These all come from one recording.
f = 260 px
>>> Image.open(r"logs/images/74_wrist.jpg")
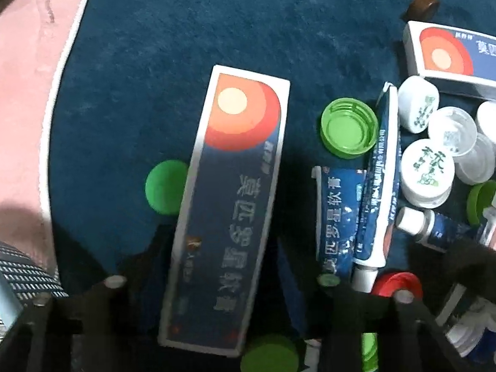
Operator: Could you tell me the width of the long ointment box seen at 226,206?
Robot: 3.6 cm
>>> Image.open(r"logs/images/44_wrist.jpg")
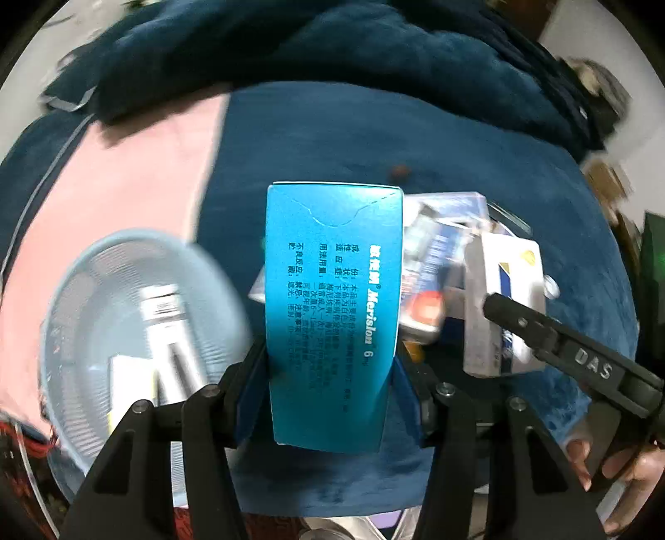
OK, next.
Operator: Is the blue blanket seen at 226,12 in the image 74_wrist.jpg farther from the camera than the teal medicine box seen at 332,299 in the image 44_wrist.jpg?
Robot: yes
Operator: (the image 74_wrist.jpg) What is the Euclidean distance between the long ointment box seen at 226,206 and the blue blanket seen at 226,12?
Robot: 13.2 cm
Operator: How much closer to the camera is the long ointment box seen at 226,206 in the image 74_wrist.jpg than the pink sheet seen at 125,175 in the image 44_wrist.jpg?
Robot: 20.1 cm
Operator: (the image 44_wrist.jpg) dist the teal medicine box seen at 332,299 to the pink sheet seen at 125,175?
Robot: 44.8 cm
